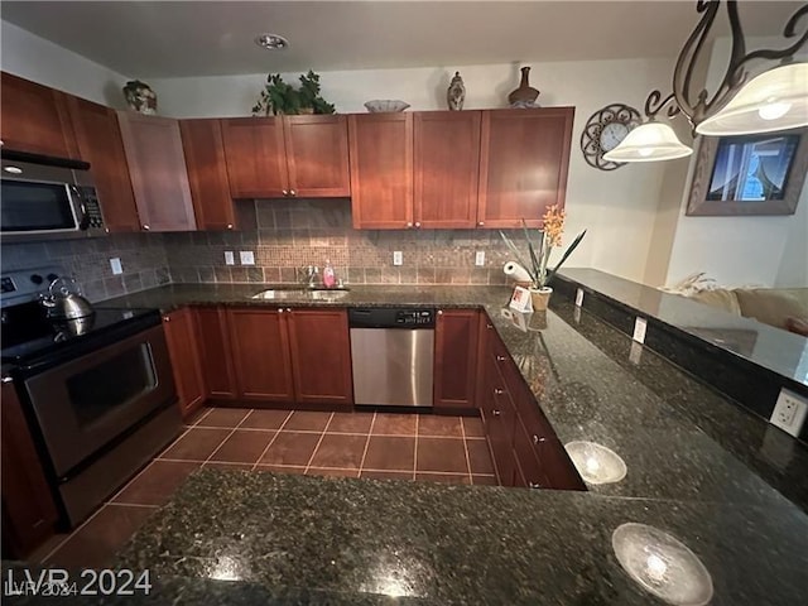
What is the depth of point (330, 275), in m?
2.799
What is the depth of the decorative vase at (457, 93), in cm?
237.1
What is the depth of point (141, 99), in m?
2.359
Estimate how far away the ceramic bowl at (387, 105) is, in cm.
234.1
